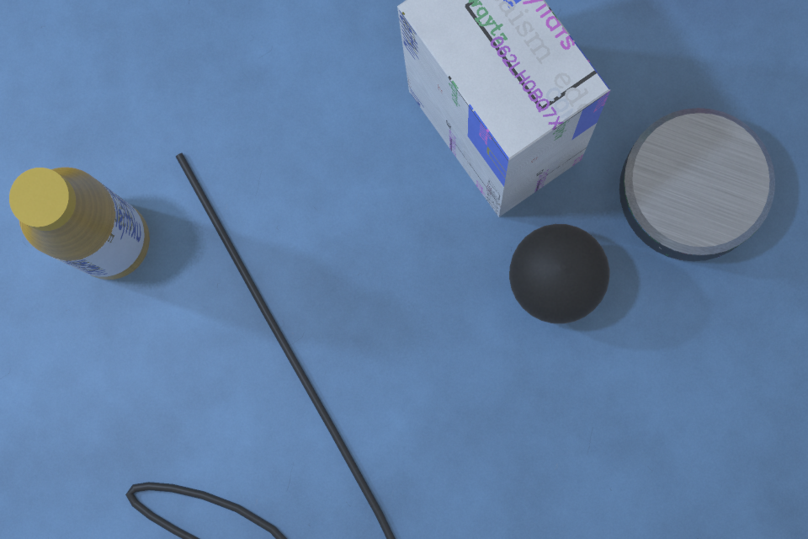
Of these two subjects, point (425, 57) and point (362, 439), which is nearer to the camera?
point (425, 57)

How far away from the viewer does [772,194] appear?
788 mm

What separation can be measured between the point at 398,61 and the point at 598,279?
0.185 meters

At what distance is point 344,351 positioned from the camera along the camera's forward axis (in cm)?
81.8

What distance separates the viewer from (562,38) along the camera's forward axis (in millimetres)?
669

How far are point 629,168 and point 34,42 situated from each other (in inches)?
14.45

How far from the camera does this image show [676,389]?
2.651 ft

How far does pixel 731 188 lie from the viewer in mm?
787

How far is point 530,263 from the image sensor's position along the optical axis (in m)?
0.770

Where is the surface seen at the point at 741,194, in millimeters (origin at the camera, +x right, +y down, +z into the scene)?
(190, -43, 786)

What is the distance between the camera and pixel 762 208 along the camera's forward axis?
0.784 meters

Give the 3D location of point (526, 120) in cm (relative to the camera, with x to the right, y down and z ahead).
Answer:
(5.8, -7.1, 66.5)

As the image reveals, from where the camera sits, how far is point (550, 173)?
79.5 cm

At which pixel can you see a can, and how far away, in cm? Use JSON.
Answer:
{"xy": [697, 184], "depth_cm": 78.8}

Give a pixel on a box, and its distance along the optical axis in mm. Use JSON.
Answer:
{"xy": [502, 90], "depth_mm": 667}

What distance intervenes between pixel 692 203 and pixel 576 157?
7.1 cm

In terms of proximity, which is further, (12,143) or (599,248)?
(12,143)

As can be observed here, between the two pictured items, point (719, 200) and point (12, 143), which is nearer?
point (719, 200)
